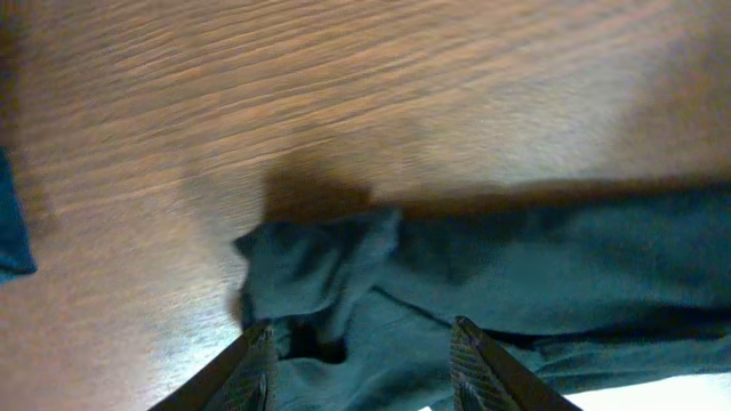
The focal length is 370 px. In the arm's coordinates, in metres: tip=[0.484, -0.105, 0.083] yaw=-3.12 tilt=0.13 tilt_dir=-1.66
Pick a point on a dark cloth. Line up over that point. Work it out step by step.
Dark cloth: pixel (592, 281)
Spot straight below the gripper: (362, 248)
Offset right in the picture ~ 0.107 m
Offset up in the picture ~ -0.023 m
Picture right, in the arm's axes = (cos(yaw), sin(yaw)) = (cos(-3.12), sin(-3.12)) = (-1.000, -0.022)
Picture up, in the arm's axes = (-sin(yaw), cos(yaw)) = (0.022, -1.000)
Move = offset right * picture right + offset up * picture up = 0.107 * (-1.000, -0.022) + (-0.023) * (0.022, -1.000) = (-0.108, 0.021) m
Goal = tip + move = (0.484, -0.105) + (-0.108, 0.021) = (0.376, -0.084) m
Distance to move = sqrt((-0.108)**2 + 0.021**2) = 0.110 m
Lined up to begin with (within 0.02 m)? 0.110 >= 0.02, so no
